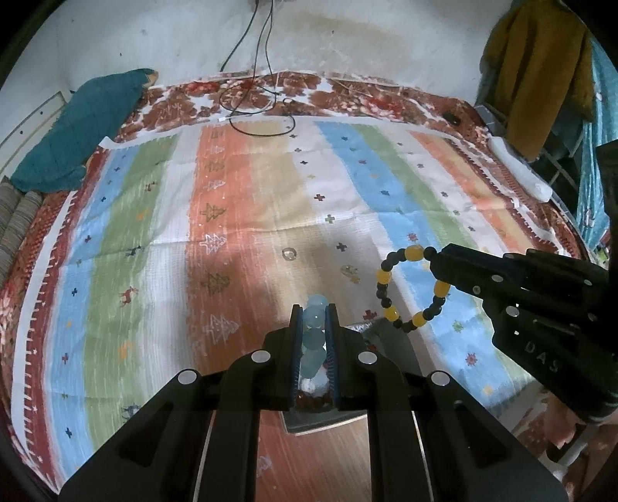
**Question:** Is the spot at pixel (140, 117) nearer than 50in to the camera or not? (Y/N)
**Answer:** Y

**Question:** What depth does the camera see the spot at pixel (383, 141) at, in inches? Tell me briefly.
**Answer:** Around 24.4in.

**Question:** Identify whichever of the spot at pixel (504, 338) and the spot at pixel (209, 237) lies farther from the camera. Tell me briefly.
**Answer:** The spot at pixel (209, 237), I'd say.

**Question:** Depth to the spot at pixel (438, 184), please. Use inches. Answer in a sentence.
**Answer:** I'd say 21.0in.

**Question:** Based on this photo, what's the distance between the spot at pixel (438, 184) and the spot at pixel (209, 237), in inches? Tell me briefly.
**Answer:** Roughly 21.3in.

**Question:** I'd like the distance from the camera to the spot at pixel (331, 124). Use inches. Tell me briefly.
**Answer:** Roughly 24.5in from the viewpoint.

**Question:** Work out how far the spot at pixel (423, 414) is from the camera's viewpoint. Use inches. Tell me briefly.
**Answer:** Roughly 2.3in from the viewpoint.

